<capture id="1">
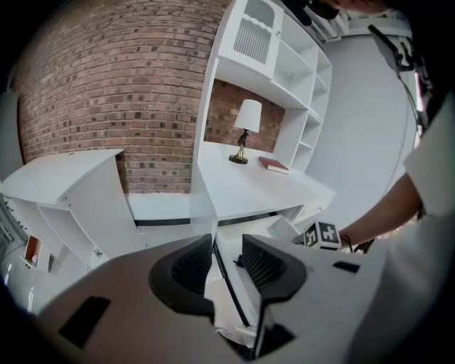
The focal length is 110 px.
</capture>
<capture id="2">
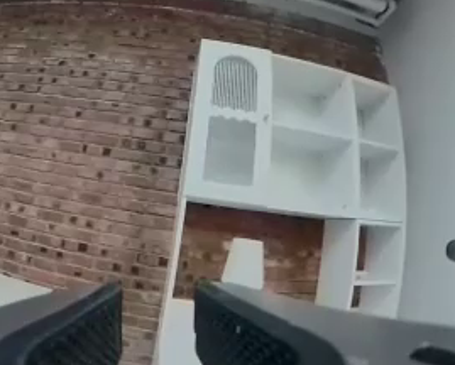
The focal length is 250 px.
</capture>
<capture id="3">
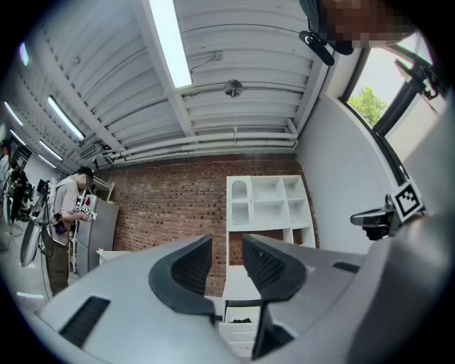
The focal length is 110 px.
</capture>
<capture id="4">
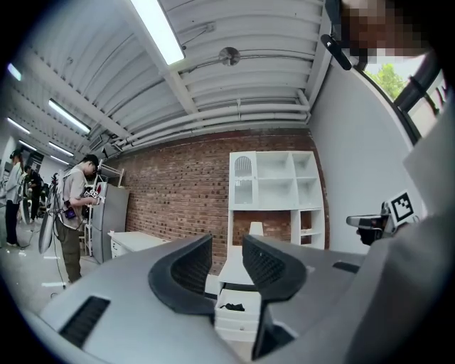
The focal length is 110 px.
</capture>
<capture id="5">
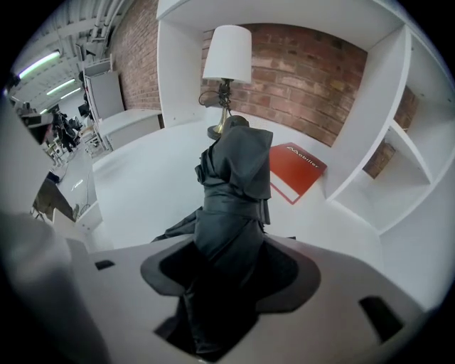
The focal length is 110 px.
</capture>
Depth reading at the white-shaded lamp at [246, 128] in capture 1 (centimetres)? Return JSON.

{"estimate_cm": 55}

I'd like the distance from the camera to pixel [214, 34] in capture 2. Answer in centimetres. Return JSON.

{"estimate_cm": 136}

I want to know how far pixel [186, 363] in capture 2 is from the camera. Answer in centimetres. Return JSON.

{"estimate_cm": 68}

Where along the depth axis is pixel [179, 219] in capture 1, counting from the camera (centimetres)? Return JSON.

{"estimate_cm": 99}

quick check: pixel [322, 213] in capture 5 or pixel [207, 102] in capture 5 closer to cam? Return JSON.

{"estimate": "pixel [322, 213] in capture 5"}

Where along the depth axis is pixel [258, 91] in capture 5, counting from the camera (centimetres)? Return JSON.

{"estimate_cm": 41}

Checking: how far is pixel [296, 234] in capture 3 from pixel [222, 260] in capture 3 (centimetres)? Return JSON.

{"estimate_cm": 103}

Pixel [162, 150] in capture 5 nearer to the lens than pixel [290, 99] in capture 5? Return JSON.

{"estimate": true}

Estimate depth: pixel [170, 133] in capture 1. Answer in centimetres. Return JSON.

{"estimate_cm": 67}

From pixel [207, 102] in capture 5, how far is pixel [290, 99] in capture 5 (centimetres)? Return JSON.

{"estimate_cm": 36}

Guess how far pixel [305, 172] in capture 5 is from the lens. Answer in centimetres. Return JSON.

{"estimate_cm": 26}

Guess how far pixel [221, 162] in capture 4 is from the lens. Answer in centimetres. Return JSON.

{"estimate_cm": 160}

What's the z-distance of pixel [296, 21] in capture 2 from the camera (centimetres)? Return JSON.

{"estimate_cm": 153}

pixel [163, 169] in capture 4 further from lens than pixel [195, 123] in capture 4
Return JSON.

{"estimate": true}

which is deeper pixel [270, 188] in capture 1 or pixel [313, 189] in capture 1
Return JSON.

{"estimate": "pixel [313, 189] in capture 1"}

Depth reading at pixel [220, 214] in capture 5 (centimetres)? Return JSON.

{"estimate_cm": 9}

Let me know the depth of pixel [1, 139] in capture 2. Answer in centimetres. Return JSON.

{"estimate_cm": 98}

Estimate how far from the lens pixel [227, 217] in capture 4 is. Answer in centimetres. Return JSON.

{"estimate_cm": 136}

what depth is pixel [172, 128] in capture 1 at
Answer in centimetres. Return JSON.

{"estimate_cm": 65}

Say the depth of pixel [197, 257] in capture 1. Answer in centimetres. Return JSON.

{"estimate_cm": 8}

